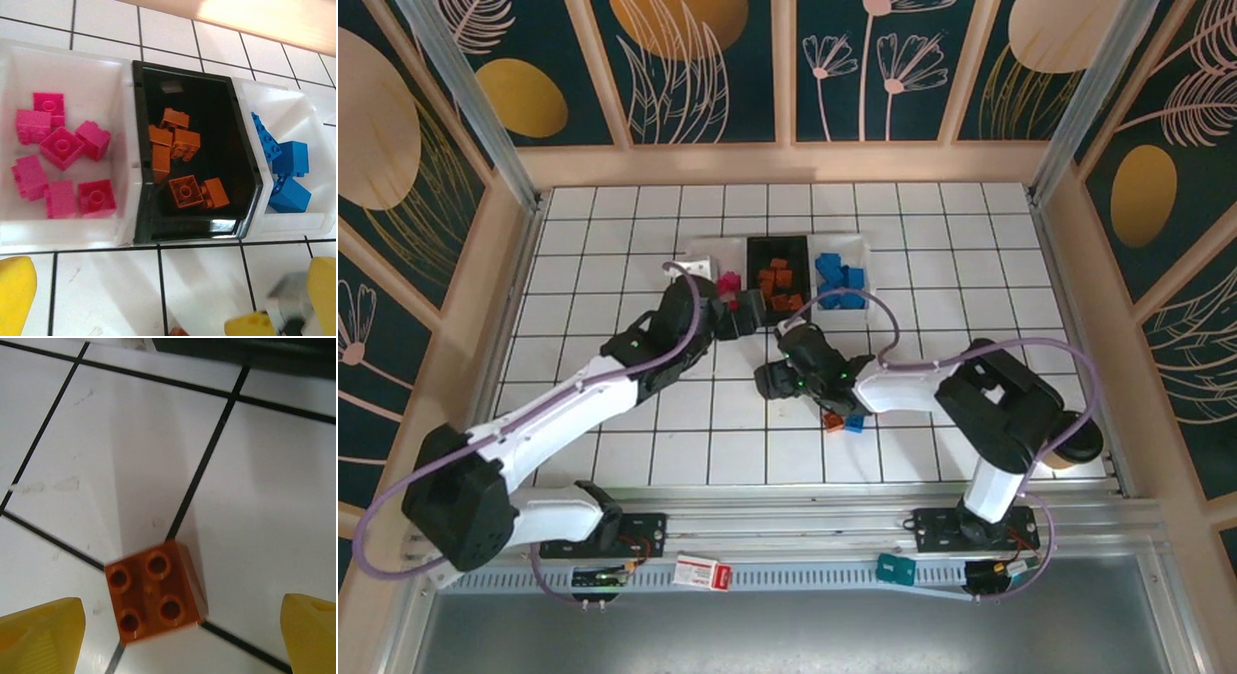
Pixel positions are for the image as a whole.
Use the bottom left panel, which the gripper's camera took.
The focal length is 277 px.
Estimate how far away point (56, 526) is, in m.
0.14
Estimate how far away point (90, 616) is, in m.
0.13
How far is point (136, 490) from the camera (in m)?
0.14
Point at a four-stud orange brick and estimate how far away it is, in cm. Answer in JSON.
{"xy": [155, 599], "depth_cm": 10.0}
